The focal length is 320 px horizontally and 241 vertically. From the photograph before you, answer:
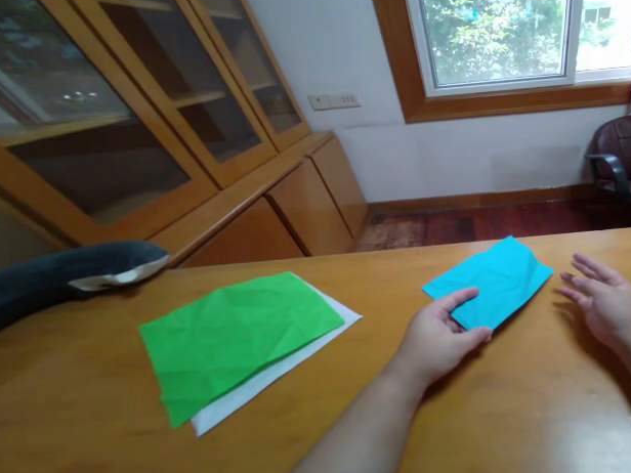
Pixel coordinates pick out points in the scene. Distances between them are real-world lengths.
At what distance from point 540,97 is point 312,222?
1.354 metres

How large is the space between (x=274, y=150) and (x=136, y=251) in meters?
0.814

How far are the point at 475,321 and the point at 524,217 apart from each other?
1616 mm

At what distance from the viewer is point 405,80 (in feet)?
4.555

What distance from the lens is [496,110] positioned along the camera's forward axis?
139.3cm

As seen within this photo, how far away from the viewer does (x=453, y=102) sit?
55.87 inches

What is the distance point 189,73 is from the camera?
5.944 feet

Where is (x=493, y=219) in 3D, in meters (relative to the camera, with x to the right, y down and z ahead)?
(0.989, -0.110, 1.693)

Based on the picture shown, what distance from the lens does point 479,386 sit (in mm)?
345

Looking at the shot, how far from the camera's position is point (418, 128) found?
5.250ft

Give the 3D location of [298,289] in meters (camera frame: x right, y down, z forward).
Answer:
(-0.019, 0.111, 0.598)

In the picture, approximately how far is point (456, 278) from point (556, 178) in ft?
5.682

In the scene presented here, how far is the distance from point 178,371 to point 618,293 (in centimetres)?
54.2

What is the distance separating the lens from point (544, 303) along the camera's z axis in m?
0.389

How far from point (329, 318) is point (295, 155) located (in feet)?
3.632

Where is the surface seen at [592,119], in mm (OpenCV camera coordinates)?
(1394, -826, 1240)

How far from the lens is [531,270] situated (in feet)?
1.302

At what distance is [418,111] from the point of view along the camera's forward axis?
1503 millimetres
